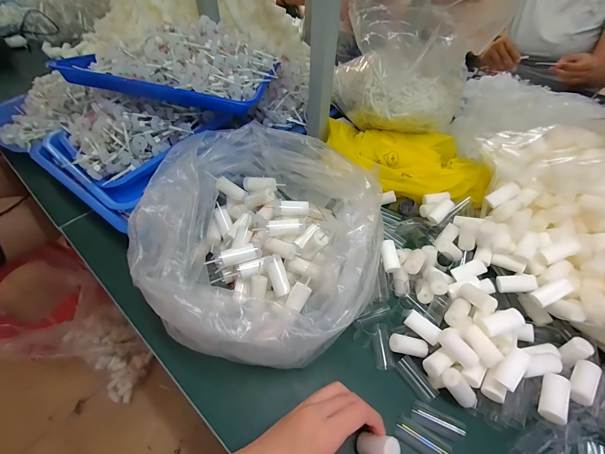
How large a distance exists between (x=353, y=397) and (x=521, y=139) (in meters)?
0.430

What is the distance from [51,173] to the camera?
53.9 cm

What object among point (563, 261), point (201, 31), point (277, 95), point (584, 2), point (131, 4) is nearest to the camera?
point (563, 261)

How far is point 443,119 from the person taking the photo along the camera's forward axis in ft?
1.703

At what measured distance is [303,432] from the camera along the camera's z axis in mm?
246

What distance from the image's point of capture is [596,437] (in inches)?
11.06

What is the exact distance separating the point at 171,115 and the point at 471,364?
0.572 metres

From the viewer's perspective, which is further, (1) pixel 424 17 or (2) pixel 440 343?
(1) pixel 424 17

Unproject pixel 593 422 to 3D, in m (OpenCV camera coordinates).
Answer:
(0.294, 0.196, 0.283)

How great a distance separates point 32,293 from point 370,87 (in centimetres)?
134.8

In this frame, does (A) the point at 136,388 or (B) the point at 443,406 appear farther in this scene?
(A) the point at 136,388

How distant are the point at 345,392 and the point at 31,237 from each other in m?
0.975

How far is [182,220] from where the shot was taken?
349 millimetres

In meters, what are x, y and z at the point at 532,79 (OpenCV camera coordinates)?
(0.669, -0.428, 0.821)

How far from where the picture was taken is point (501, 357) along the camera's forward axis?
0.298 m

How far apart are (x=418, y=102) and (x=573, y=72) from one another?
63.0 centimetres

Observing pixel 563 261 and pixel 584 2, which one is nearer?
pixel 563 261

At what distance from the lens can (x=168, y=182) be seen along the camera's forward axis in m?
0.357

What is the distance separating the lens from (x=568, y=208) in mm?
392

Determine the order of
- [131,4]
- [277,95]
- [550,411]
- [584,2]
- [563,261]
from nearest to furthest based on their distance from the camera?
[550,411] → [563,261] → [277,95] → [131,4] → [584,2]

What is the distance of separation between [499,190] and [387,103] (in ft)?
0.709

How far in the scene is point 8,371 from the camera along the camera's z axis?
1.319 metres

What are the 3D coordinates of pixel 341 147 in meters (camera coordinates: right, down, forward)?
(0.071, -0.142, 0.510)
